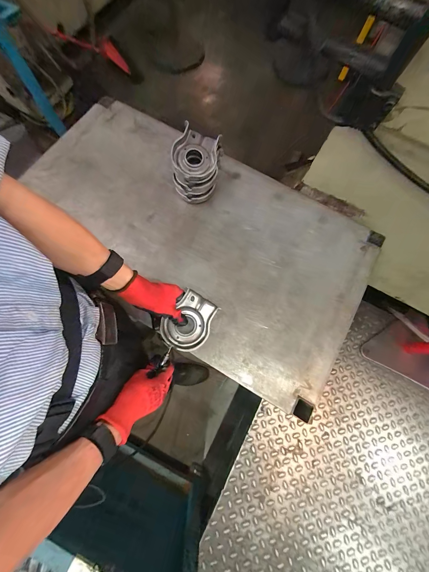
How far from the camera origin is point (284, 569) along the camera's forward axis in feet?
2.451

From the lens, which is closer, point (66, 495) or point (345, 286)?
point (66, 495)

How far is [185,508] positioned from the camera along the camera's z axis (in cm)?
83.7

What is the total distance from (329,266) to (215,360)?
1.179ft

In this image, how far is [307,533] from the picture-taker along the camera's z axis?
0.778 meters

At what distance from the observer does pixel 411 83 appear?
353 millimetres

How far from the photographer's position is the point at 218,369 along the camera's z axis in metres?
0.488

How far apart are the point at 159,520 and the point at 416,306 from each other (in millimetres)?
1204

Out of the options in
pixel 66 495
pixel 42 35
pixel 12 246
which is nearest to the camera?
pixel 12 246

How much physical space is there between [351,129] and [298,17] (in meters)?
0.208

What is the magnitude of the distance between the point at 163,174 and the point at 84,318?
1.555 feet

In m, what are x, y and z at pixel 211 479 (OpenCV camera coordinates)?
(-0.015, 0.896, 1.058)

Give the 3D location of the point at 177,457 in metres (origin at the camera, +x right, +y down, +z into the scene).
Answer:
(-0.176, 0.819, 1.094)

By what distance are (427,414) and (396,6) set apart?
1.199m

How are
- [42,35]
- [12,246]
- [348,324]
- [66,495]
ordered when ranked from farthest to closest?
[42,35], [348,324], [66,495], [12,246]

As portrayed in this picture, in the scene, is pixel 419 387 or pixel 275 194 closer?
pixel 275 194

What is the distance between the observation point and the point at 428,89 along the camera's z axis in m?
0.352

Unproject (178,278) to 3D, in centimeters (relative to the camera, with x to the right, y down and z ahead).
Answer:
(-8.7, -1.9, 54.5)

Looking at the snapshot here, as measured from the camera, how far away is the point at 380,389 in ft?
2.988

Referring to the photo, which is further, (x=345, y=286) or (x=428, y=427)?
(x=428, y=427)

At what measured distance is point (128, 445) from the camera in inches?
39.37

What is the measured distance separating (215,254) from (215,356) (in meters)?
0.244

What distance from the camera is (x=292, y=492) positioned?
0.806m
